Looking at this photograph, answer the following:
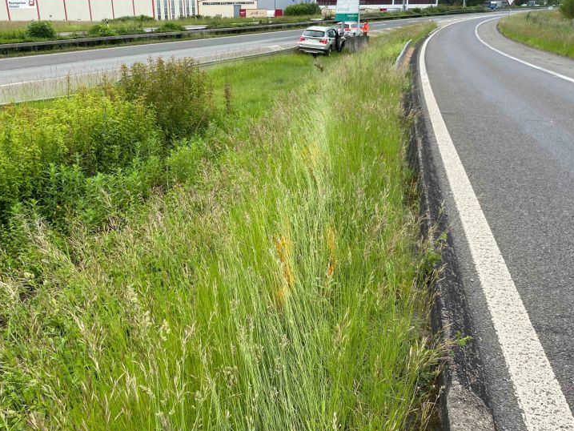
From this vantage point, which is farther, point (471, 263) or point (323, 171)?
point (323, 171)

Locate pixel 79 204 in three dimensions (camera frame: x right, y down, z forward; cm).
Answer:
(-213, -11, 494)

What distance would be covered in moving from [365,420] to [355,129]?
13.9 feet

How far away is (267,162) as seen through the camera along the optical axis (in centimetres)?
489

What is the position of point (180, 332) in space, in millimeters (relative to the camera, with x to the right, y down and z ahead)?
(-457, 501, 2085)

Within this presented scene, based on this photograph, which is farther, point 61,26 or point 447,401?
point 61,26

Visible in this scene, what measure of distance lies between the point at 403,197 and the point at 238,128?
15.4 ft

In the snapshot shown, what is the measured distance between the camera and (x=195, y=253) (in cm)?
327

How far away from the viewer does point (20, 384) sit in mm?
2497

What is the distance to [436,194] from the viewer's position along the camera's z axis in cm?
481

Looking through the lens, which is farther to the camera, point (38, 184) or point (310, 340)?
point (38, 184)

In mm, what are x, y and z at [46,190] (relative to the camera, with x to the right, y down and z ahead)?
(-2634, -277, 5232)

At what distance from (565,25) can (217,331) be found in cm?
3134

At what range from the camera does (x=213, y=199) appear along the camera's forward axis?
386cm

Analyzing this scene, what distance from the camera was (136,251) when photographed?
337 cm

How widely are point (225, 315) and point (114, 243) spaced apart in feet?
6.84

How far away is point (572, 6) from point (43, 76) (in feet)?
189

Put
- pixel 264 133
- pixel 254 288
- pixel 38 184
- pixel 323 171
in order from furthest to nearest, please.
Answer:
pixel 264 133 > pixel 38 184 > pixel 323 171 > pixel 254 288

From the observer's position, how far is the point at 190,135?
8.45 metres

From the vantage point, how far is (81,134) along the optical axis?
6291mm

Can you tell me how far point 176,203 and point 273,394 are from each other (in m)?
3.40

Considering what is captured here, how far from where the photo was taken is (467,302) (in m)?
3.06

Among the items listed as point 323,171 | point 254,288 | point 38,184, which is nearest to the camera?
point 254,288
